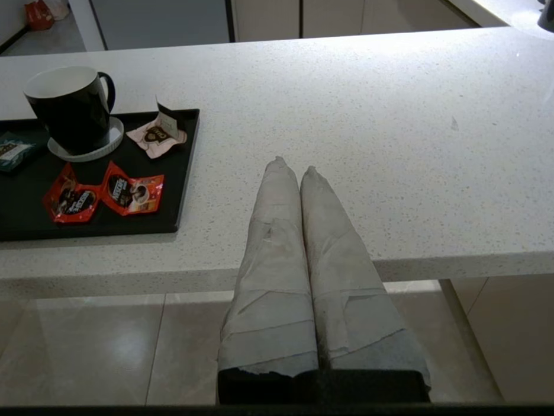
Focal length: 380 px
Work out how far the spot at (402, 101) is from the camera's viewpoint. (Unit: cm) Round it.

about 57 centimeters

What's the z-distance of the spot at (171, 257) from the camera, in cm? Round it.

about 37 centimeters

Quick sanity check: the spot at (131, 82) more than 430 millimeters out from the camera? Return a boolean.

true

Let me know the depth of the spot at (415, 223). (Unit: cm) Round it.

about 39 centimeters

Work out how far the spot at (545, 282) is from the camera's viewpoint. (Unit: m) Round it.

about 0.84 meters

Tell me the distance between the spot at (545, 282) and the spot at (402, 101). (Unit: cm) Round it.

about 59 centimeters

